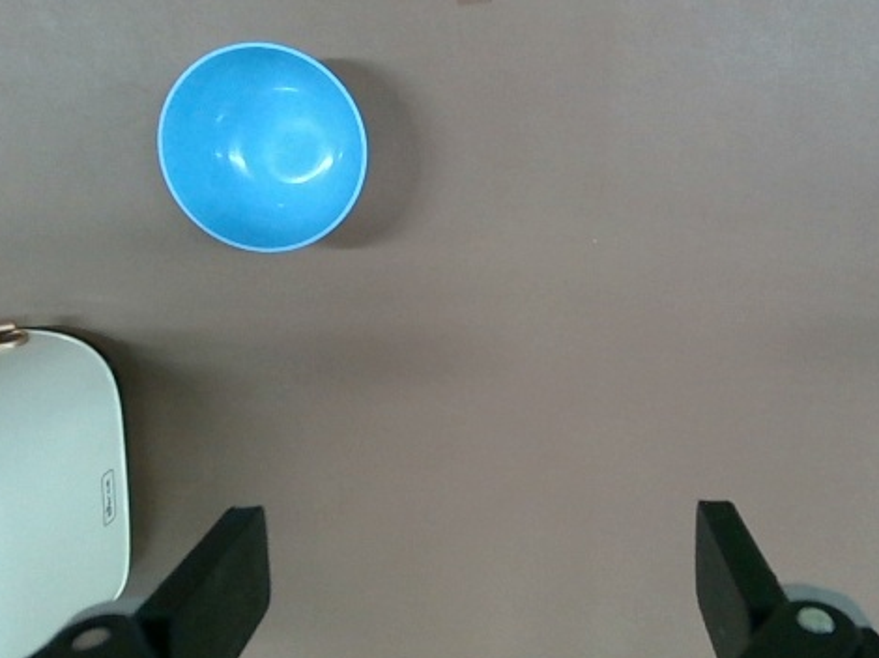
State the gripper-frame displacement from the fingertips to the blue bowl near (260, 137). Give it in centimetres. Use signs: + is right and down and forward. (-18.3, -10.7, +36.1)
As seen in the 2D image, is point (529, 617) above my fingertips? no
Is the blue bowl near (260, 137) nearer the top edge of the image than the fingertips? yes
